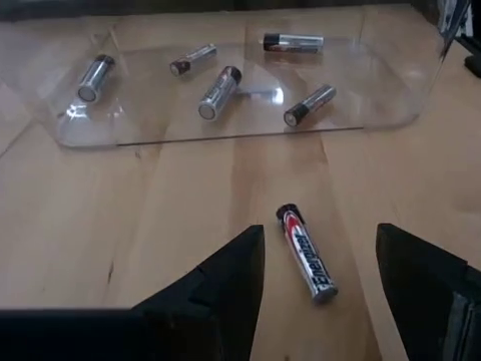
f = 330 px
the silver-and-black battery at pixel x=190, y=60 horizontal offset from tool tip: Left 3 in.
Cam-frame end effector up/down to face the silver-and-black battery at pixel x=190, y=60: Up.
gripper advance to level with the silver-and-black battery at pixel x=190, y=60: 7 in.
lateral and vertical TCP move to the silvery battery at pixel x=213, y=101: Left 2 in; up 1 in.
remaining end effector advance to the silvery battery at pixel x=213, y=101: 5 in.
